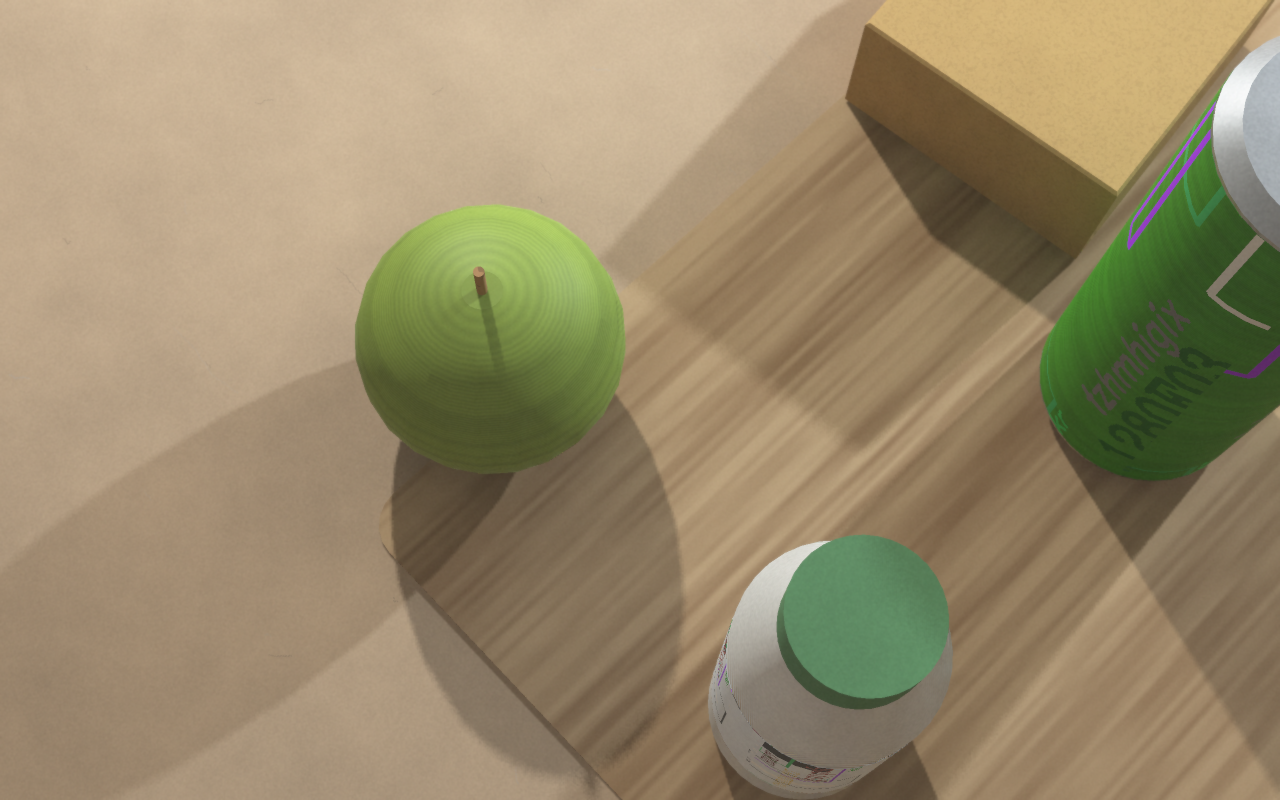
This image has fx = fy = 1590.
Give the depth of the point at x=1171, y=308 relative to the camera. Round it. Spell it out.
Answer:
thirty-three centimetres
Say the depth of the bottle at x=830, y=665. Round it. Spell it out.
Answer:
twenty-eight centimetres
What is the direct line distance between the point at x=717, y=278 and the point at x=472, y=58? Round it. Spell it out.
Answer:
ten centimetres
